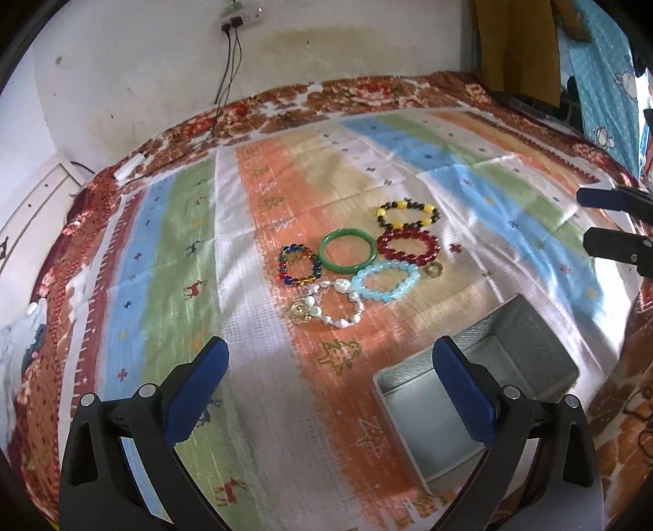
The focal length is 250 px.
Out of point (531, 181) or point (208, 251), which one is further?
point (531, 181)

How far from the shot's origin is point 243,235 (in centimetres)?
35.1

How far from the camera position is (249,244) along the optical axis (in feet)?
1.100

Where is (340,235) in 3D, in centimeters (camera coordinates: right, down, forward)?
(1.3, -4.6, 33.1)

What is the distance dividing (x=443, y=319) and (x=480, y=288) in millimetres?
64

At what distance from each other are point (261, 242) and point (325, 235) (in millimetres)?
88

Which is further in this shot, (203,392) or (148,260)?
(148,260)

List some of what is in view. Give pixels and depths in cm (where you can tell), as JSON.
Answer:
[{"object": "yellow-and-dark bead bracelet", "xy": [407, 215]}, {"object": "small ring", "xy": [432, 269]}, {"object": "striped cloth", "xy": [261, 367], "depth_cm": 21.5}, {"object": "open metal tin", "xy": [507, 362], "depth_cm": 18.3}, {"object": "green bangle", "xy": [347, 251]}, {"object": "white bead bracelet", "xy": [336, 304]}]

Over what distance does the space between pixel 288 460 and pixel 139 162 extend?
1.023 meters

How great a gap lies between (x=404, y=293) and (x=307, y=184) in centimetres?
26.9

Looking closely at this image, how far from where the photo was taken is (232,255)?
1.064 feet

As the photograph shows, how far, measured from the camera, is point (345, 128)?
0.614 m

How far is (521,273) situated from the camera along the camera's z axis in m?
0.244

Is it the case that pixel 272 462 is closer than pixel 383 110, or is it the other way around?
pixel 272 462

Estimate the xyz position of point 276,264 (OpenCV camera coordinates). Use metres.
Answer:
(-0.068, -0.007, 0.306)

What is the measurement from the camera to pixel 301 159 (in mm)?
499

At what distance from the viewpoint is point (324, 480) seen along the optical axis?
0.143 metres

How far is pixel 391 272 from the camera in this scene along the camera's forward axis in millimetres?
281
